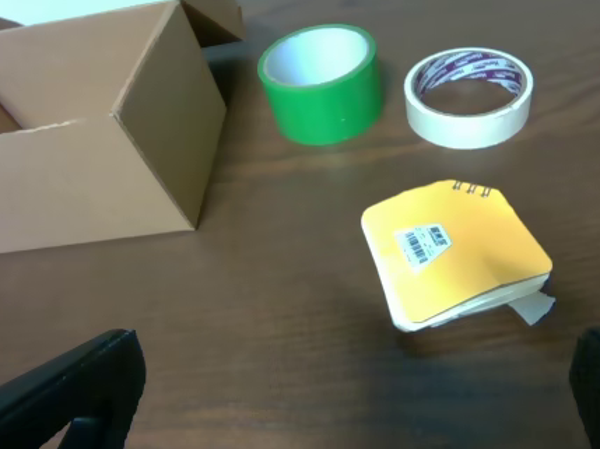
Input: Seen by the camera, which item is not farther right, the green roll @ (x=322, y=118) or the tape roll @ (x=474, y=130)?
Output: the green roll
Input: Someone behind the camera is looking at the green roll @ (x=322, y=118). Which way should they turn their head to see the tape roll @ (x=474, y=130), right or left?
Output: right
